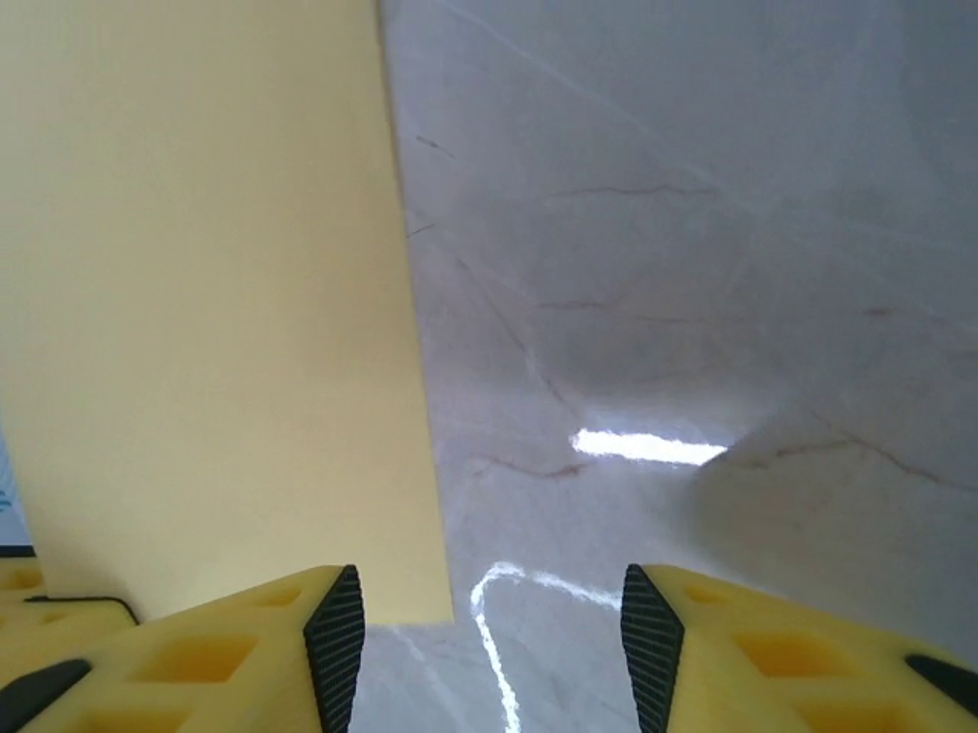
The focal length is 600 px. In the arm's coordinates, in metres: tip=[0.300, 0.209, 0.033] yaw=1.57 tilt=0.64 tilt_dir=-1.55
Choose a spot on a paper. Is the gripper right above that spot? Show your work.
Paper: at (216, 420)
Where the gripper would land: (573, 506)
Gap right in the image ≈ -0.080 m
Gap up in the image ≈ 0.002 m
Image right, in the arm's axes = (cos(yaw), sin(yaw)) = (cos(1.57), sin(1.57)) = (0.001, 1.000)
Image up, in the arm's axes = (-sin(yaw), cos(yaw)) = (-1.000, 0.001)
Move = gap right * image right + gap up * image up = -0.080 * (0.001, 1.000) + 0.002 * (-1.000, 0.001) = (-0.002, -0.080) m
New position = tip + move = (0.300, 0.209) + (-0.002, -0.080) = (0.298, 0.129) m
Length of the move = sqrt((-0.002)^2 + (-0.080)^2) = 0.080 m
Lined up (within 0.02 m)? 0.080 >= 0.02, so no
